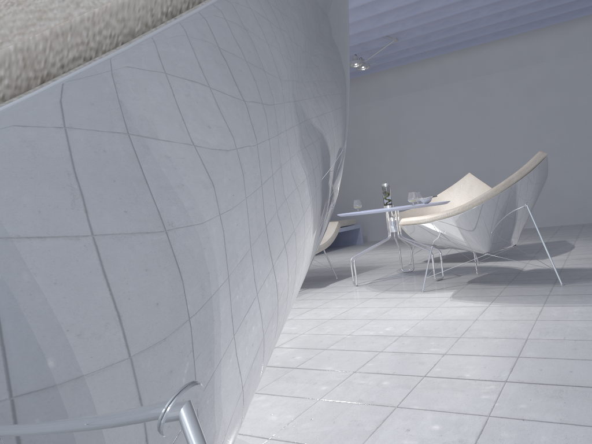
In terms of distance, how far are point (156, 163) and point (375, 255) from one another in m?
5.67

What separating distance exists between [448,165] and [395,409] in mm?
6363

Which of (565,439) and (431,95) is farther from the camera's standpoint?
(431,95)

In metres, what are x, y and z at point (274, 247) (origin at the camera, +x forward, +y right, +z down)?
(0.36, -0.02, 0.02)

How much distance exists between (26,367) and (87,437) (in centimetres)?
7

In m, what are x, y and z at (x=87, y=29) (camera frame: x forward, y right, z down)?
(0.18, -0.07, -0.07)

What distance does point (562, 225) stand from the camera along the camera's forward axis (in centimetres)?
667

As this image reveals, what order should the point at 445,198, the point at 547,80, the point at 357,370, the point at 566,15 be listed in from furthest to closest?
1. the point at 547,80
2. the point at 566,15
3. the point at 445,198
4. the point at 357,370

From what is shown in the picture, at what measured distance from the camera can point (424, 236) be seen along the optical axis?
3.10 metres

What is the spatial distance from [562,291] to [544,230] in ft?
13.0

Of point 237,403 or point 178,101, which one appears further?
point 237,403

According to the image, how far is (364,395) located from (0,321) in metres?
1.50

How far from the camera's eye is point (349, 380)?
1728 millimetres

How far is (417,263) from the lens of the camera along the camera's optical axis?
457cm

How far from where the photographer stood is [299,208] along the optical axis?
371 millimetres

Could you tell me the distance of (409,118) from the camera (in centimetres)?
761

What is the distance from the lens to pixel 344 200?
826cm

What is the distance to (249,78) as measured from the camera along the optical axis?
9.7 inches

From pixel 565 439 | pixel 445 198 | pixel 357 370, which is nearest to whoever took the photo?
pixel 565 439

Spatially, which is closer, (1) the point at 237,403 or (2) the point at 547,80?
(1) the point at 237,403

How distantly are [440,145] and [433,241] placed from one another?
463cm

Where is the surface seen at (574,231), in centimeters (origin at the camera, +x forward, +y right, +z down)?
(570, 310, 11)

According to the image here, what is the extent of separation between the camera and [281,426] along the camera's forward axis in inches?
55.8
